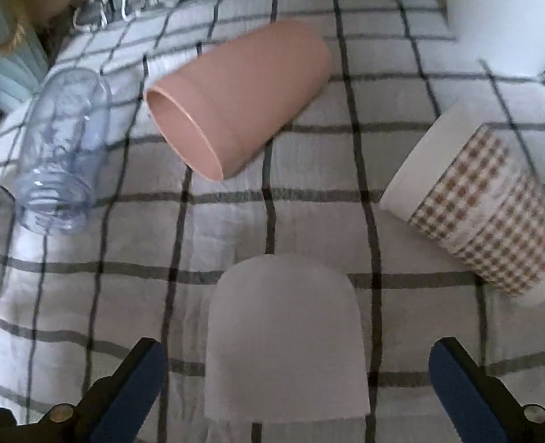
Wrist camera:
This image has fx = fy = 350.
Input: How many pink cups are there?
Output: One
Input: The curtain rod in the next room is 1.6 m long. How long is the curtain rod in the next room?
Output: 1.6 m
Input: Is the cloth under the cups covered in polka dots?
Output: No, the cloth has a pattern of dark crossing lines on a light background.
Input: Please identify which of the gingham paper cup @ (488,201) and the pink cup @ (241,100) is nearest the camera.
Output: The gingham paper cup is the nearer one.
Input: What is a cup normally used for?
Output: Holding drinks
